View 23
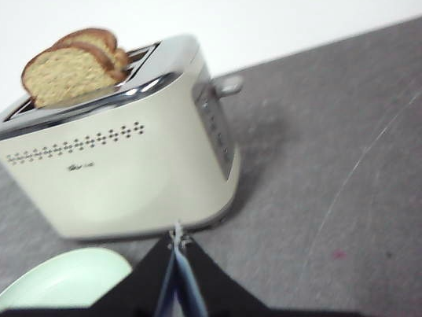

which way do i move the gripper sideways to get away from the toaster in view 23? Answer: right
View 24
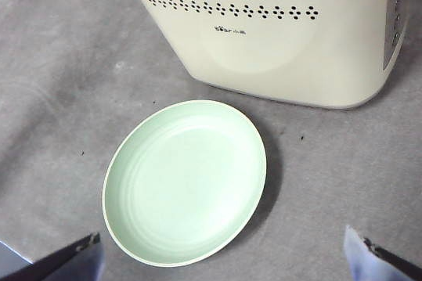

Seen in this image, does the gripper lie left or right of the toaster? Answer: left
